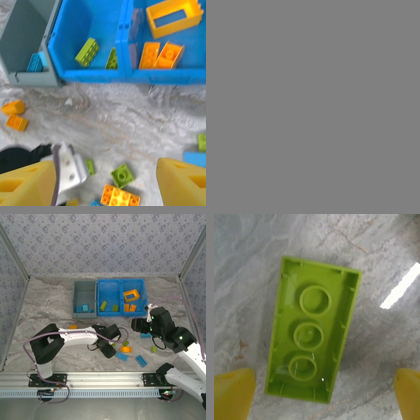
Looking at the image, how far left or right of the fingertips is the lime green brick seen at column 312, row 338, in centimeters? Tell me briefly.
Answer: Just about 0.5 cm to the left.
